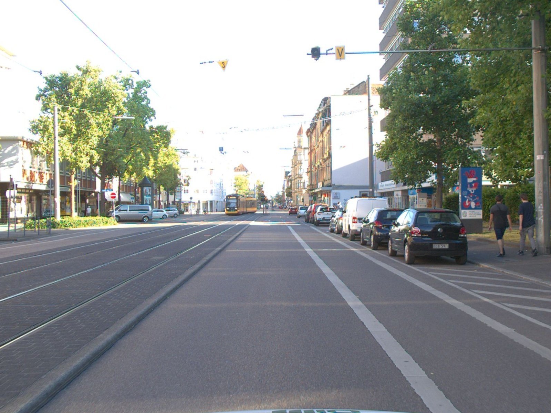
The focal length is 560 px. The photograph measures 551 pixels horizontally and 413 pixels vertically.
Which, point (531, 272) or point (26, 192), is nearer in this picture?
point (531, 272)

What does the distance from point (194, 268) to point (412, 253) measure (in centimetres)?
577

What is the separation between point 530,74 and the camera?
17.2 meters

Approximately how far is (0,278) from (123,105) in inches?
2122

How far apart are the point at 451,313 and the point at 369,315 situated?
1261mm

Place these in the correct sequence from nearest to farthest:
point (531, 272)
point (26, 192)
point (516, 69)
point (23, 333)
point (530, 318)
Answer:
point (23, 333) < point (530, 318) < point (531, 272) < point (516, 69) < point (26, 192)

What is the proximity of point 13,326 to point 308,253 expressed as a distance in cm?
1204

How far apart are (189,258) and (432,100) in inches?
710

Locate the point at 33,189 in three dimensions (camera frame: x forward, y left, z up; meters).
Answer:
(57.49, 24.76, 1.71)

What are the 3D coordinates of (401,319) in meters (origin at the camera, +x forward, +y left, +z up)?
(7.91, -1.79, -1.54)

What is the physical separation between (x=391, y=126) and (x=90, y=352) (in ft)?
91.1

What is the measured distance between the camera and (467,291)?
1034 cm

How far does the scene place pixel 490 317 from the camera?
8.06m

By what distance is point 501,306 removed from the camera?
349 inches

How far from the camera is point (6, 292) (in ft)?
35.7

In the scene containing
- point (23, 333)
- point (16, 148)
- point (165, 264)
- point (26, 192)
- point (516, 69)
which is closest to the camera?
point (23, 333)

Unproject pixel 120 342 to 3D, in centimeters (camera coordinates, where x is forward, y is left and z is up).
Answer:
(646, 179, -150)

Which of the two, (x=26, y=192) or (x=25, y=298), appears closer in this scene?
(x=25, y=298)

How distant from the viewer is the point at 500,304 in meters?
9.08

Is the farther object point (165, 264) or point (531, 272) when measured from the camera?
point (165, 264)

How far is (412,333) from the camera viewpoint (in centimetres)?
705

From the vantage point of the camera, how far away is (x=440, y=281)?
11643 mm

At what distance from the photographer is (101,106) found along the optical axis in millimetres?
56651
